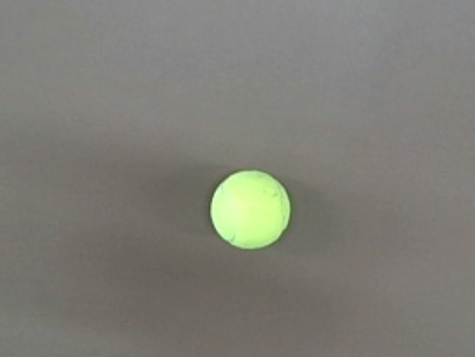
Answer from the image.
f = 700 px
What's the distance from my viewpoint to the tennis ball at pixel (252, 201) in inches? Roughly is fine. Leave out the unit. 22
